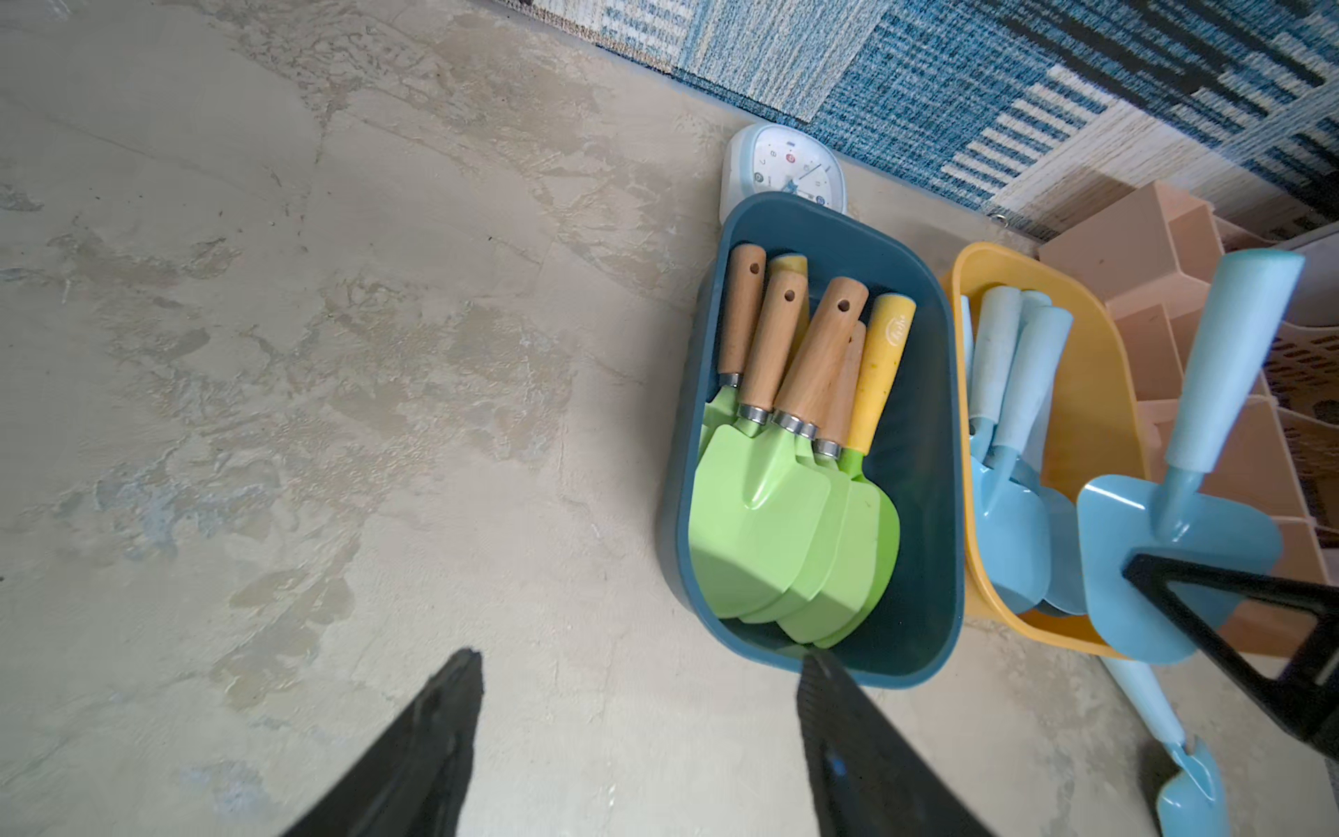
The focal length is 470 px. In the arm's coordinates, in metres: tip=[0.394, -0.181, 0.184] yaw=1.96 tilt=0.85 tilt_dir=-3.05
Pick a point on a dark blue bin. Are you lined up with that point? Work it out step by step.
Dark blue bin: at (895, 652)
Where the gripper would land if lowered straight down: (548, 618)
Offset right in the picture ≈ 0.172 m
Offset up in the picture ≈ -0.016 m
Picture right, in the arm's axes = (cos(yaw), sin(yaw)) = (cos(1.96), sin(1.96)) = (-0.379, 0.925)
Picture up, in the arm's axes = (-sin(yaw), cos(yaw)) = (-0.925, -0.379)
Move = offset right × picture right + offset up × picture up = 0.172 × (-0.379, 0.925) + (-0.016) × (-0.925, -0.379) = (-0.050, 0.165) m
Target = tip + move = (0.394, -0.181) + (-0.050, 0.165) = (0.344, -0.016) m
Length of the move = √((-0.050)² + 0.165²) = 0.172 m
Lined up (within 0.02 m)? 0.172 ≥ 0.02, so no
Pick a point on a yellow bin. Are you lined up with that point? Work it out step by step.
Yellow bin: at (1095, 420)
Where the gripper would land if lowered straight down: (548, 618)
Offset right in the picture ≈ 0.382 m
Offset up in the picture ≈ 0.121 m
Picture right, in the arm's axes = (cos(yaw), sin(yaw)) = (cos(1.96), sin(1.96)) = (-0.379, 0.925)
Picture up, in the arm's axes = (-sin(yaw), cos(yaw)) = (-0.925, -0.379)
Move = offset right × picture right + offset up × picture up = 0.382 × (-0.379, 0.925) + 0.121 × (-0.925, -0.379) = (-0.257, 0.307) m
Target = tip + move = (0.394, -0.181) + (-0.257, 0.307) = (0.137, 0.126) m
Length of the move = √((-0.257)² + 0.307²) = 0.400 m
Lined up (within 0.02 m)? 0.400 ≥ 0.02, so no
